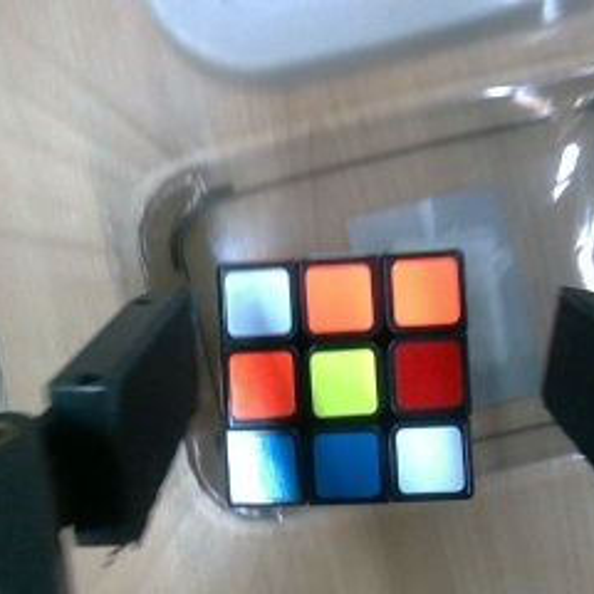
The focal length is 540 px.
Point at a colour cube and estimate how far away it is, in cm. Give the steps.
Pixel: (342, 327)
Edge pixels: (225, 384), (467, 374)
Apparent span = √((467 − 225)² + (384 − 374)²) = 242 px
Actual span ≈ 5.4 cm
Depth = focal length × actual span ÷ apparent span = 540 × 5.4 ÷ 242 = 12.0 cm
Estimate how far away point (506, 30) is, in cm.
17.5
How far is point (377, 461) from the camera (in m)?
0.122
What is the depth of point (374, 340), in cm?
12.3
